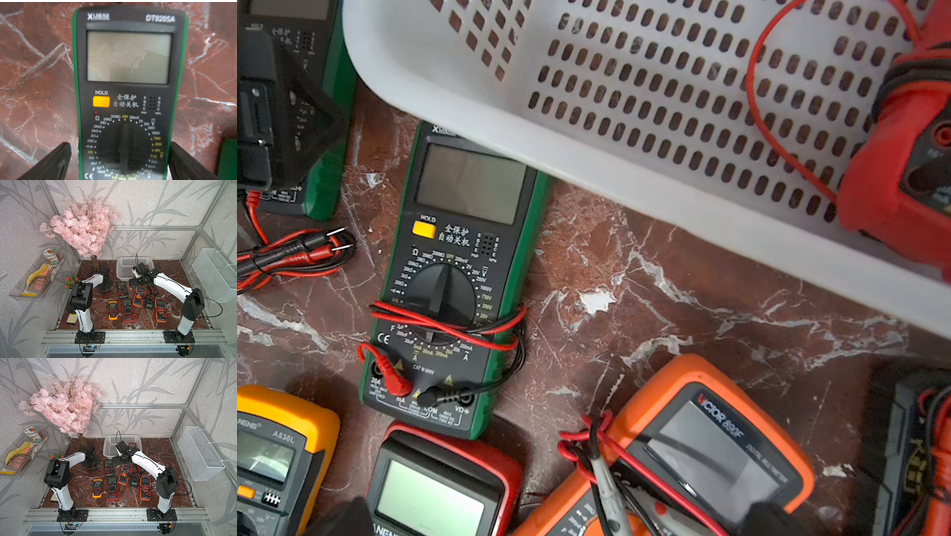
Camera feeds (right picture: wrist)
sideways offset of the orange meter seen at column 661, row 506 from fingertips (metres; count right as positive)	0.048
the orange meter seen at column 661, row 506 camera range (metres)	0.181
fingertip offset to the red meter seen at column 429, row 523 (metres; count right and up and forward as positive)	(-0.073, -0.126, 0.086)
